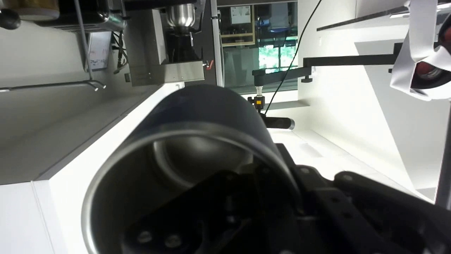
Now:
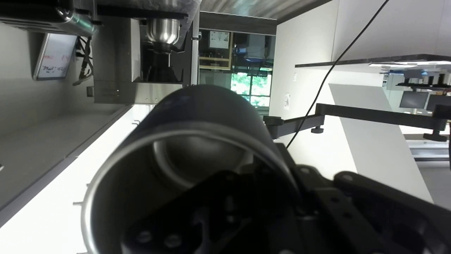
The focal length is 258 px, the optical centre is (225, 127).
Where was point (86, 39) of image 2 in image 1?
[118, 33]
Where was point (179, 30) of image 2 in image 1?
[194, 12]
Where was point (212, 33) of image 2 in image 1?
[232, 9]
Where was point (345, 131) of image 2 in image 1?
[374, 89]
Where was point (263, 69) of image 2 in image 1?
[289, 38]
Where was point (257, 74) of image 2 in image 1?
[284, 44]
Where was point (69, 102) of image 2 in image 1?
[113, 88]
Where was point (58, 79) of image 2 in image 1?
[102, 69]
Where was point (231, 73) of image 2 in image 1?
[258, 47]
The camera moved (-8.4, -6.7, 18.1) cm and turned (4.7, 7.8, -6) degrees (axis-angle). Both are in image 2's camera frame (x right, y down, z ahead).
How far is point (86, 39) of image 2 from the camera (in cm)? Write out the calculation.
Same point in image 1: (118, 33)
Lens distortion: small
Corrected for the turn = (118, 33) rotated by (-4.7, -7.8, 6) degrees = (88, 38)
Parallax in x = 88 - 86 = 2 px, too small to triangulate
Depth: about 139.3 cm
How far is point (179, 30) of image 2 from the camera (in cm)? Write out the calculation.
Same point in image 1: (194, 12)
Lens distortion: small
Corrected for the turn = (194, 12) rotated by (-4.7, -7.8, 6) degrees = (170, 30)
Parallax in x = 170 - 179 = -9 px, too small to triangulate
Depth: about 133.4 cm
